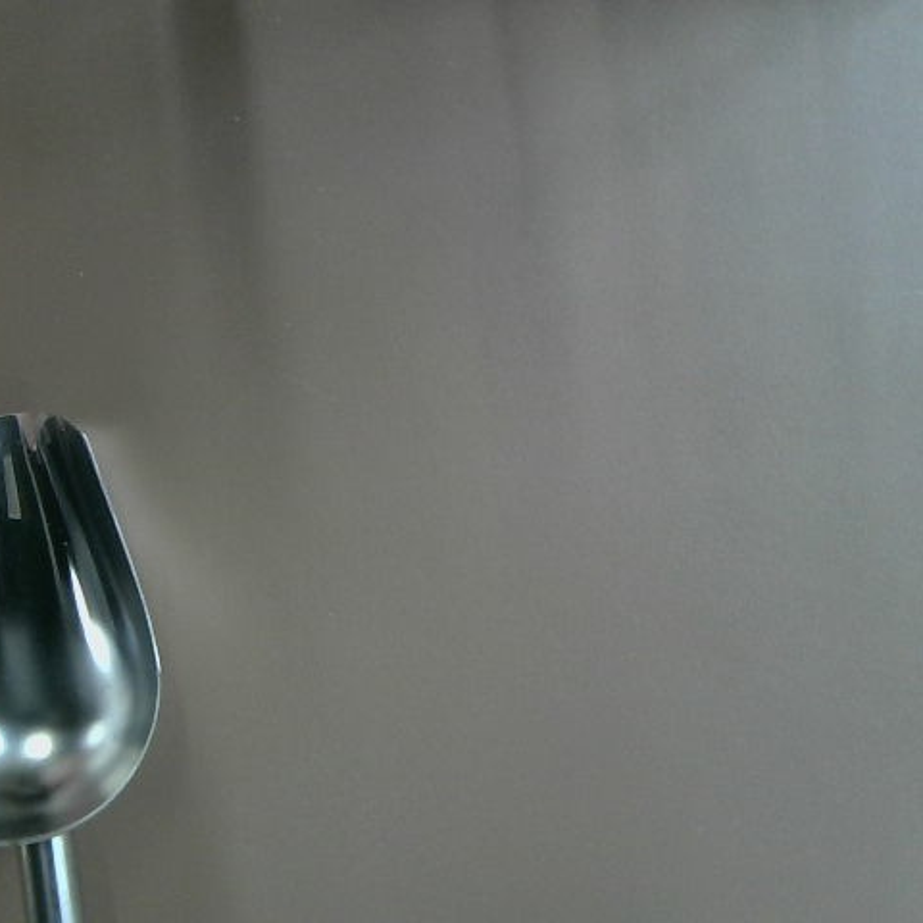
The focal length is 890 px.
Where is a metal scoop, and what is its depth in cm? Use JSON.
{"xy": [8, 637], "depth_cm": 30.8}
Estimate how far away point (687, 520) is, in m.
0.351
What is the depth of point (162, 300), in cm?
33.4
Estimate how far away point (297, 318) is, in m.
0.338
